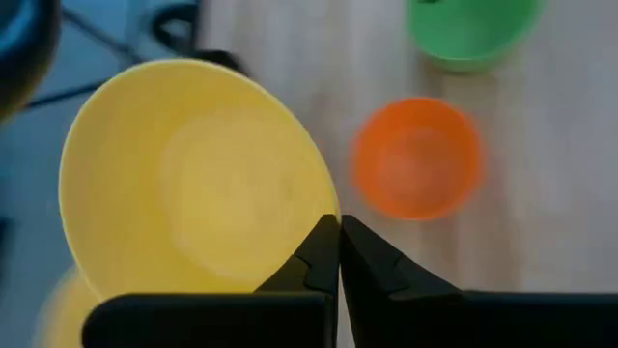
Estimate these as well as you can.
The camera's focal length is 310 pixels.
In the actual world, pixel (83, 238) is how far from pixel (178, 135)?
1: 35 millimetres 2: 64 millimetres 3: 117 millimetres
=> 2
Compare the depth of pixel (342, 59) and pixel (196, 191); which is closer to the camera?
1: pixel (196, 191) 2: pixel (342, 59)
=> 1
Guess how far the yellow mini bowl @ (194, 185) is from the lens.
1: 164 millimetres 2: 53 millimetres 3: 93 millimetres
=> 1
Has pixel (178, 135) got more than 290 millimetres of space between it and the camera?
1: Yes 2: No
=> 2
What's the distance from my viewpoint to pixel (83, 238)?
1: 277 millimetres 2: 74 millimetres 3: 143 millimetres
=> 3
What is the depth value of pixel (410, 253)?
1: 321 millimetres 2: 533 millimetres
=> 1
